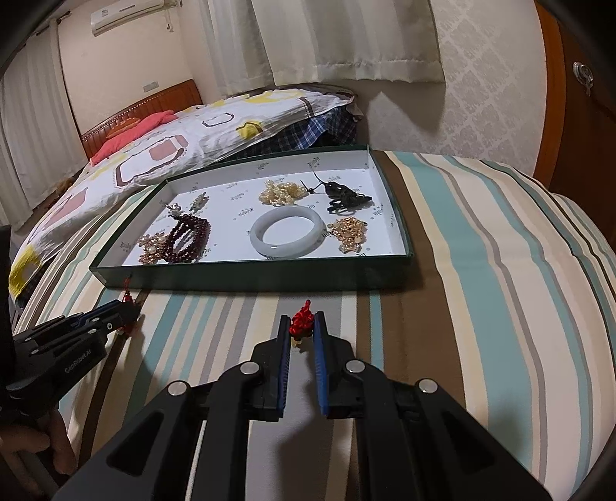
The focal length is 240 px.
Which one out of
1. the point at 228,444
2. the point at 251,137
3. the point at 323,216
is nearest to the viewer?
the point at 228,444

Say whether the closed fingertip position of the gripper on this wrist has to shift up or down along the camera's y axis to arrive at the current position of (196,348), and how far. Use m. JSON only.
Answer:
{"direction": "down", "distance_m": 0.025}

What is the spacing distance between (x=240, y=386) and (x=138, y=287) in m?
0.21

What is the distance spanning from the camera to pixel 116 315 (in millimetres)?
153

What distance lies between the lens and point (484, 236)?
0.18m

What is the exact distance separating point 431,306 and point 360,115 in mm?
930

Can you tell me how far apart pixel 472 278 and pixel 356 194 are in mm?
145

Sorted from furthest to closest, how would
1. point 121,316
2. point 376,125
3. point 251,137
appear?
point 376,125 > point 251,137 > point 121,316

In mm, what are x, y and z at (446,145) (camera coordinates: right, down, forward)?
(499, -404, 614)

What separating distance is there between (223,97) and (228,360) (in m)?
1.97

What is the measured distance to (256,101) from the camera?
791 millimetres

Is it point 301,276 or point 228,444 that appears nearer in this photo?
point 228,444

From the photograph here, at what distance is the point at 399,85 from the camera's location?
594mm

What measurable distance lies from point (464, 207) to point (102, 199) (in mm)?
801

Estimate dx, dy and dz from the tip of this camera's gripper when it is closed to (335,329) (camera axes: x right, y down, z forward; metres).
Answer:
(0.022, 0.006, 0.021)

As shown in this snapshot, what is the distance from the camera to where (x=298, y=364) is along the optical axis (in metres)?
0.14

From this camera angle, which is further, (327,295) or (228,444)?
(327,295)

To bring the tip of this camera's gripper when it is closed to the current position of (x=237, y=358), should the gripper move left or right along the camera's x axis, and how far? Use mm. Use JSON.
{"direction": "left", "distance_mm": 43}

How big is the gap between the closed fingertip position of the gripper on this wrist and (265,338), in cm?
3.8

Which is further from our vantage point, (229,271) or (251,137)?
(251,137)

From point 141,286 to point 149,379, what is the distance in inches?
4.07

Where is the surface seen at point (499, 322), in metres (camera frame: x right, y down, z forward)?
(0.145, 0.042, 0.122)

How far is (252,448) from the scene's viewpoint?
103 mm

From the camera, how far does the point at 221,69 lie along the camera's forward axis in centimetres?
111.6

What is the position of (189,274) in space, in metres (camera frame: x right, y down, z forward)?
(-0.087, 0.008, 0.173)

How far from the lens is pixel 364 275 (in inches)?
6.05

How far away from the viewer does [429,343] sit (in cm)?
12.8
